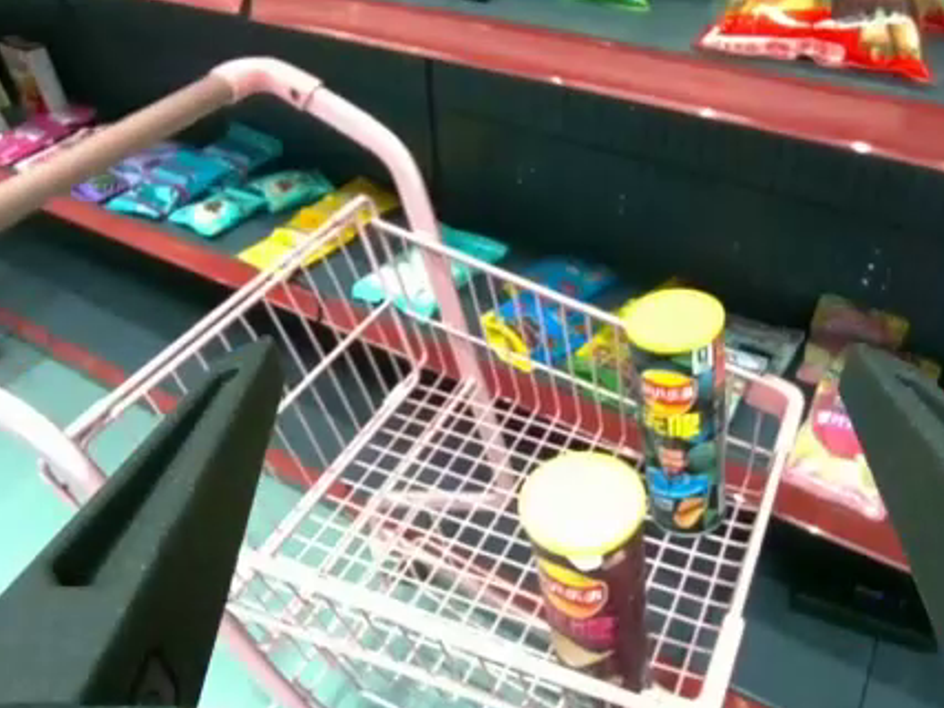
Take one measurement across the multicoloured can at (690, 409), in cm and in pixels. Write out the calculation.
True size ≈ 6.1 cm
Edges: (639, 411), (723, 409)
Size in pixels = √((723 - 639)² + (411 - 409)²) = 84 px
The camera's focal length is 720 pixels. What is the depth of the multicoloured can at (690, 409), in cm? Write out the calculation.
Distance from the camera = focal length × true size / size in pixels = 720 × 6.1 / 84 = 52.3 cm
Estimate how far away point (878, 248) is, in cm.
88.3
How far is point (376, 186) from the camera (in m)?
1.214
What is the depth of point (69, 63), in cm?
151.1
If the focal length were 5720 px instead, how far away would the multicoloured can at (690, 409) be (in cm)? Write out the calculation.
Distance from the camera = focal length × true size / size in pixels = 5720 × 6.1 / 84 = 415.4 cm
